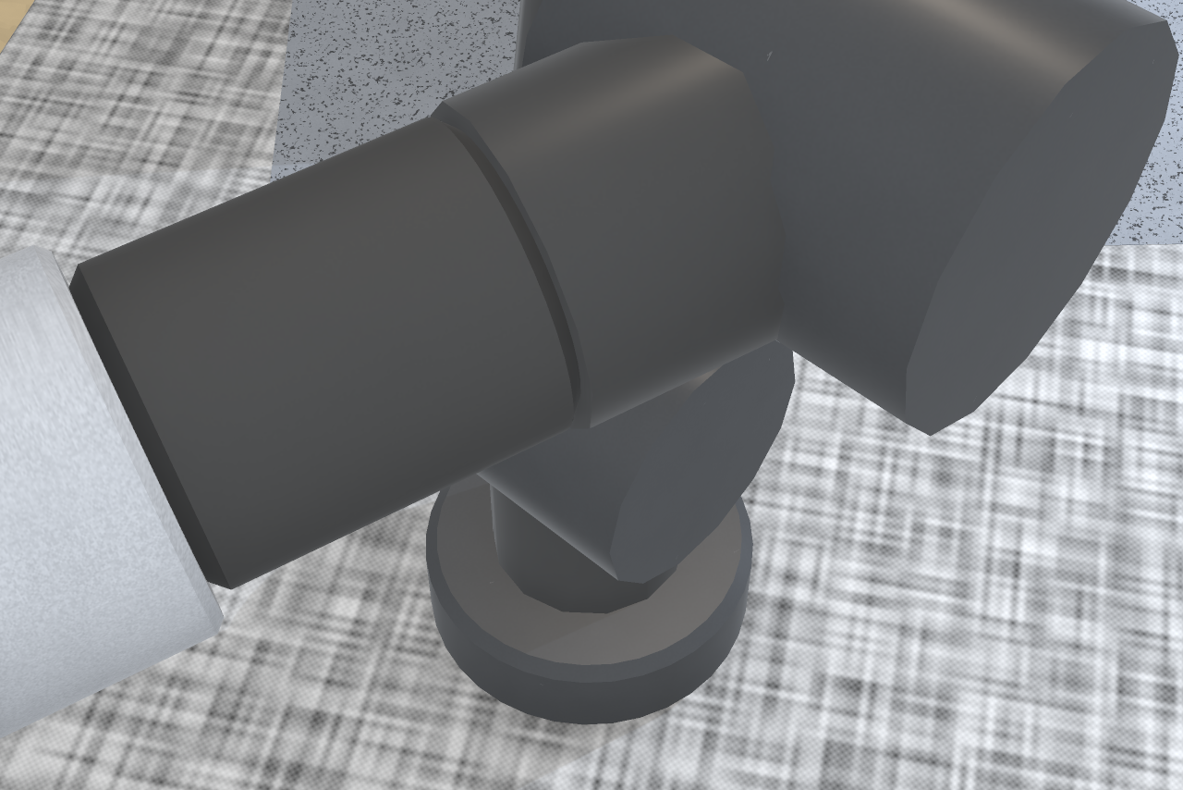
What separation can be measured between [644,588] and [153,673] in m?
0.169

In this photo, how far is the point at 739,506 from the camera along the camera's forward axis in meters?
0.597

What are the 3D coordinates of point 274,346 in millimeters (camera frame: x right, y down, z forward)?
(-50, -8, 277)

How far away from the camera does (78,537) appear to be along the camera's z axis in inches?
10.45

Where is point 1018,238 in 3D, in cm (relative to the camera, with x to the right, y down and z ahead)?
(7.3, -2.7, 30.3)

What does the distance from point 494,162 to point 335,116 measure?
493 mm

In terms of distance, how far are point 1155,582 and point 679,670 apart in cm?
17.8

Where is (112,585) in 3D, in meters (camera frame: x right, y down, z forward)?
(-0.073, 0.029, 0.270)

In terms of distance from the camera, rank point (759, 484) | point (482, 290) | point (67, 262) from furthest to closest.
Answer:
point (67, 262) → point (759, 484) → point (482, 290)

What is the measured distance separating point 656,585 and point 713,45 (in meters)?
0.297

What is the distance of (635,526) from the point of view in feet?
1.619

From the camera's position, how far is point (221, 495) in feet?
0.912

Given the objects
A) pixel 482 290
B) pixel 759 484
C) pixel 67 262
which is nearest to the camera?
pixel 482 290

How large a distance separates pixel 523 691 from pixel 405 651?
0.052 m

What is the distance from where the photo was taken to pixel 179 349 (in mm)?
275

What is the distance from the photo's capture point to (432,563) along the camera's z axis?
583 millimetres

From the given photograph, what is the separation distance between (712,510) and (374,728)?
140 mm

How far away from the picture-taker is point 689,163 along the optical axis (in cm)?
29.3

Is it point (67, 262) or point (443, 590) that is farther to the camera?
point (67, 262)

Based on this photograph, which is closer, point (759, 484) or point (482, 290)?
point (482, 290)

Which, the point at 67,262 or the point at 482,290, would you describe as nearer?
the point at 482,290

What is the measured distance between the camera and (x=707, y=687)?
59.1cm

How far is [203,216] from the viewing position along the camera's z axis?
0.296 m
